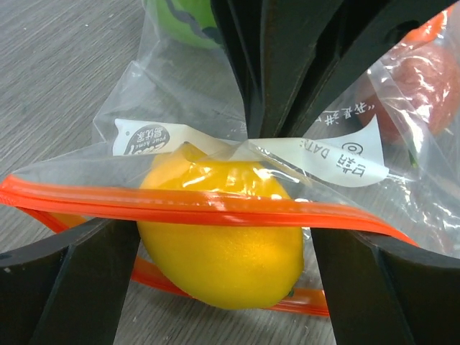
<question>In Hebrew reading order, which of the red fruit at (424, 70) or the yellow fruit at (232, 267) would be read last? Return JSON.</question>
<answer>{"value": "the yellow fruit"}</answer>
<question>Keeping the red fruit at (424, 70) visible while masking the yellow fruit at (232, 267), from which side of the image should a card slide in: left or right? Return JSON.</question>
<answer>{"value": "left"}</answer>
<question>When painting this scene from back to front, would the red fruit at (424, 70) be painted after the yellow fruit at (232, 267)? Return JSON.</question>
<answer>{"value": "no"}</answer>
